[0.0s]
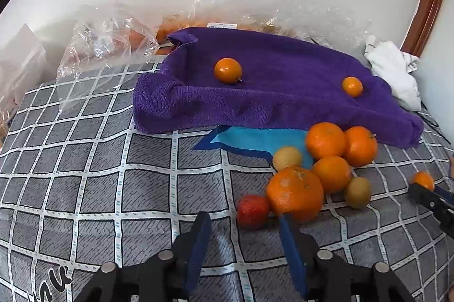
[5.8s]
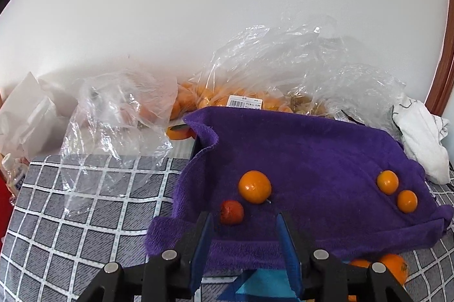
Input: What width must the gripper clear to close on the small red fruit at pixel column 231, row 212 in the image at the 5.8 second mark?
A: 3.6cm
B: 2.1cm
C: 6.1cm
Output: B
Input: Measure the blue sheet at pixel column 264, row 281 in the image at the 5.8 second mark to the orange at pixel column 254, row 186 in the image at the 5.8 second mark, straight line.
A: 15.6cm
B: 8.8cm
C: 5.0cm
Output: B
